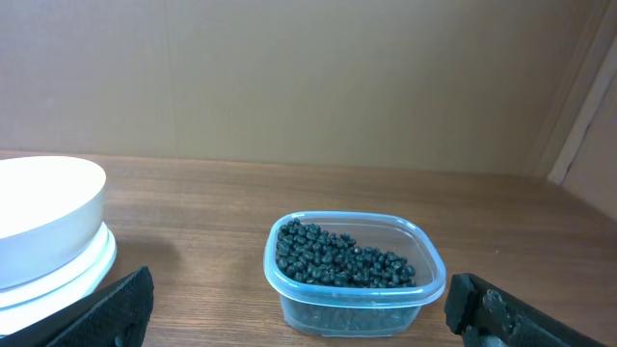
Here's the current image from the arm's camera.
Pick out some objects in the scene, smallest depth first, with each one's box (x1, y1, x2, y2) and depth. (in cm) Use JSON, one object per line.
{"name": "clear plastic container", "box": [263, 211, 446, 337], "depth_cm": 25.7}
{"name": "white plate", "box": [0, 223, 109, 308], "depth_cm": 26.5}
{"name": "white plate", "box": [0, 231, 117, 335], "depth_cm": 28.0}
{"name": "white bowl", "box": [0, 156, 106, 288], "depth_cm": 35.6}

